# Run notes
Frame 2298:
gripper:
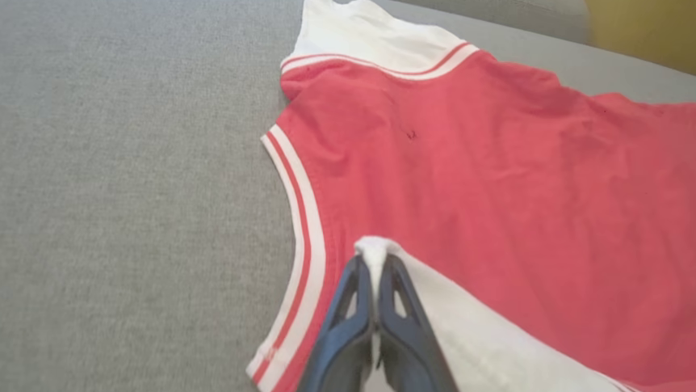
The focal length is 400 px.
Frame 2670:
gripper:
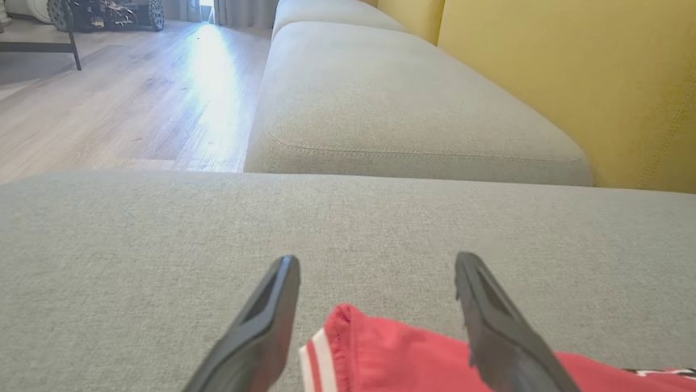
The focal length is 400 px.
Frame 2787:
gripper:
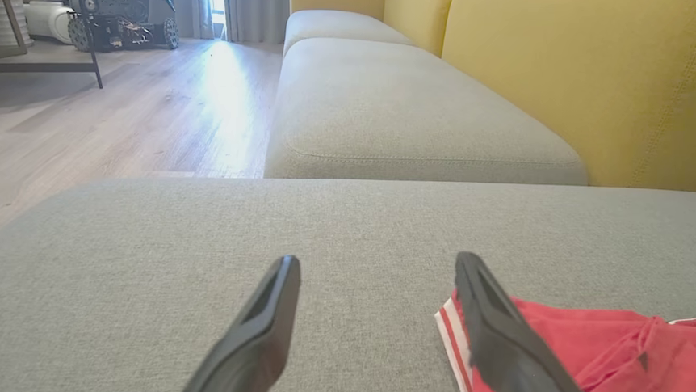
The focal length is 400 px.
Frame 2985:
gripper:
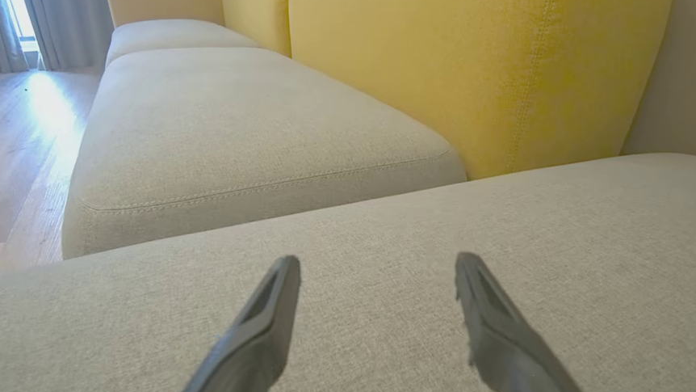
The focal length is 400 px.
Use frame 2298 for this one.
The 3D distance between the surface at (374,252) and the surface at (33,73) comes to 26.5 cm.
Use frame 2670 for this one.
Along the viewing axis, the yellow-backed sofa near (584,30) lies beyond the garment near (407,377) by 56.5 cm.
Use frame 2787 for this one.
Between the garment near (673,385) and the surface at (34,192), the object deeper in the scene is the surface at (34,192).
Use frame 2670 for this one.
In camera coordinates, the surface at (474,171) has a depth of 59.3 cm.
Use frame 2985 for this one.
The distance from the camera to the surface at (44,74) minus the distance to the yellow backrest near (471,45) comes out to 224.4 cm.
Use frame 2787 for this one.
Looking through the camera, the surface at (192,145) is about 151.6 cm away.
